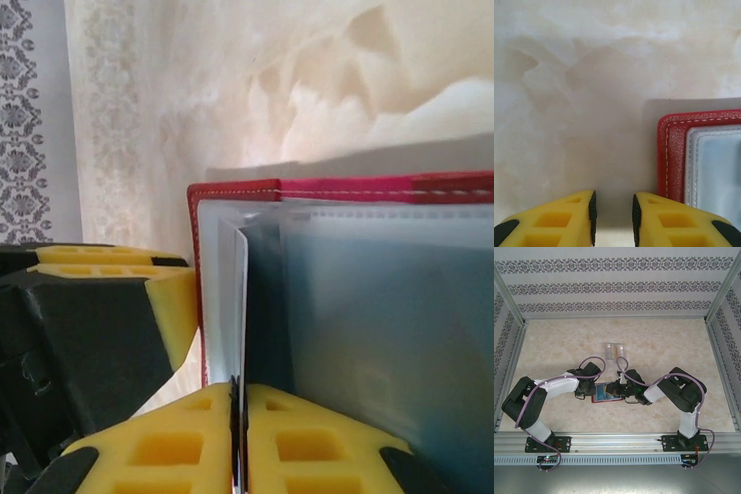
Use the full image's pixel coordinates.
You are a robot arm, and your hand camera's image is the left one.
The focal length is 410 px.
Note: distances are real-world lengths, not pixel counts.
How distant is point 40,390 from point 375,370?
9.9cm

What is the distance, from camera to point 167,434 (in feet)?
0.23

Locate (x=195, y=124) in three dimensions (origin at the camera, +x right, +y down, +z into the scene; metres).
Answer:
(-0.020, -0.048, 0.160)

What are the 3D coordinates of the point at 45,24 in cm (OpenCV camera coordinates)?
(-26.3, -29.1, 52.1)

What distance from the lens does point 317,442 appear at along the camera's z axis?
0.230 feet

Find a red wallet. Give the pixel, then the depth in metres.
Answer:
(352,188), 0.085 metres

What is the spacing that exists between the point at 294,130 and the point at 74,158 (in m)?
0.54

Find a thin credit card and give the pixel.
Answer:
(241, 298)

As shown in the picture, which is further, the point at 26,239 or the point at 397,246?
the point at 26,239

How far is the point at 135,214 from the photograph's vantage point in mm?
264

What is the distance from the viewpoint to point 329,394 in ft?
0.31

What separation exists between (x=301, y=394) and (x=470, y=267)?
0.06 meters

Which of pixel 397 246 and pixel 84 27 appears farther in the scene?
pixel 84 27

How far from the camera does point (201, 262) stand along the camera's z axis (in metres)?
0.15

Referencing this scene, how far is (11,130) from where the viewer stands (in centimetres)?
52.8

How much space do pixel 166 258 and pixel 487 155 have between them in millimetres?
137

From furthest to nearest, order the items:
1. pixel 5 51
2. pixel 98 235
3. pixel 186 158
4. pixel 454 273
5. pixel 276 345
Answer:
pixel 5 51
pixel 98 235
pixel 186 158
pixel 276 345
pixel 454 273

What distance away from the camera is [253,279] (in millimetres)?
117

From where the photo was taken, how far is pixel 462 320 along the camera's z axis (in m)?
0.07
